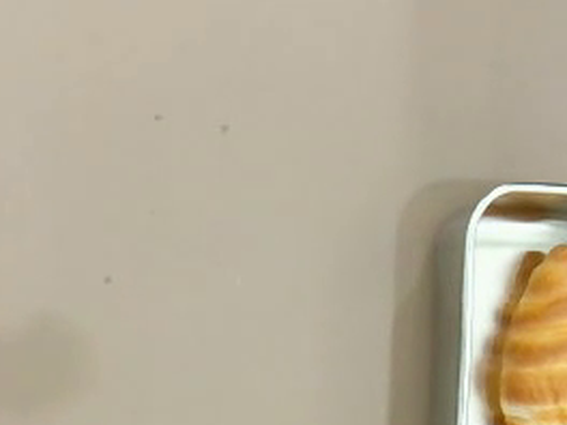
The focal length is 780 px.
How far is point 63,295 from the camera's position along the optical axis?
1.214 feet

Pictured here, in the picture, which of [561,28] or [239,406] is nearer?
[239,406]

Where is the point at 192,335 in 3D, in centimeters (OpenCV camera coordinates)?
(-4.5, 6.2, 38.5)

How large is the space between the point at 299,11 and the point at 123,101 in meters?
0.11

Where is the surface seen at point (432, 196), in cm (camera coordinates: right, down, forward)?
(8.2, -1.0, 42.6)

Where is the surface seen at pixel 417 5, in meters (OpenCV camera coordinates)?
(0.079, -0.119, 0.437)

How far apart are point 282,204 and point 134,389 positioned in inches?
4.76

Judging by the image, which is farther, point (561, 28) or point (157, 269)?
point (561, 28)

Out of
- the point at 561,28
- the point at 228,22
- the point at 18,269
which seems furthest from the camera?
the point at 561,28

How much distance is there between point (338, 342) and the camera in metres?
0.41

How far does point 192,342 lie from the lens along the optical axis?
38.5cm

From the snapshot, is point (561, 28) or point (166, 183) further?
point (561, 28)

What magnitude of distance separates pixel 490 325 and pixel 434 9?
7.13 inches

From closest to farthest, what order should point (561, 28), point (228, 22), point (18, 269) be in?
point (18, 269) → point (228, 22) → point (561, 28)

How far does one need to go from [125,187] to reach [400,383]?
17.8cm

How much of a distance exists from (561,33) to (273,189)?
0.21 metres

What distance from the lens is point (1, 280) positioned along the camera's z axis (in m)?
0.36

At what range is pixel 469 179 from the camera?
0.43 meters

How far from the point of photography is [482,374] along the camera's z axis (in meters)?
0.43

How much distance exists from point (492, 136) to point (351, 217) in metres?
0.10

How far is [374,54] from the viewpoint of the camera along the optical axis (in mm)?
426

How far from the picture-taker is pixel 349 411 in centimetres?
40.3

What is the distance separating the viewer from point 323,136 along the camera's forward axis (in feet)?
1.35
